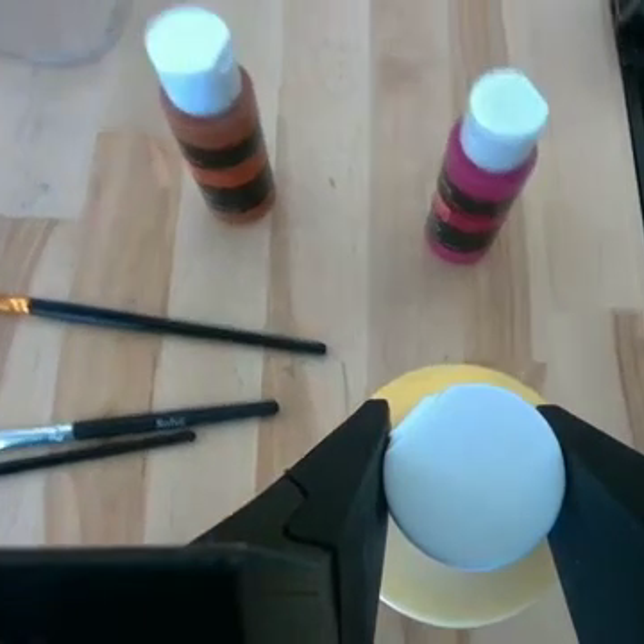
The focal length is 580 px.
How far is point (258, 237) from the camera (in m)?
0.275
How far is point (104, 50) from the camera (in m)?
0.295
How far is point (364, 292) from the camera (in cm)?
27.2
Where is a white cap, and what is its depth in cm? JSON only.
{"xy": [186, 33], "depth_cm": 18.7}
